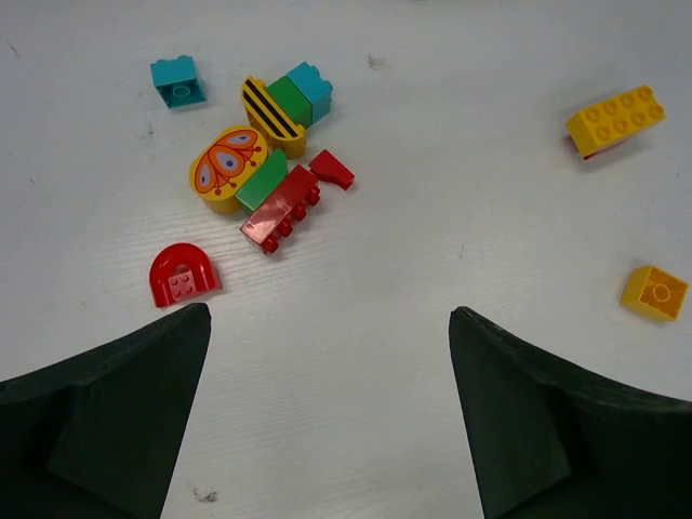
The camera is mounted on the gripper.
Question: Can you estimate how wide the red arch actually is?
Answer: 4.5 cm

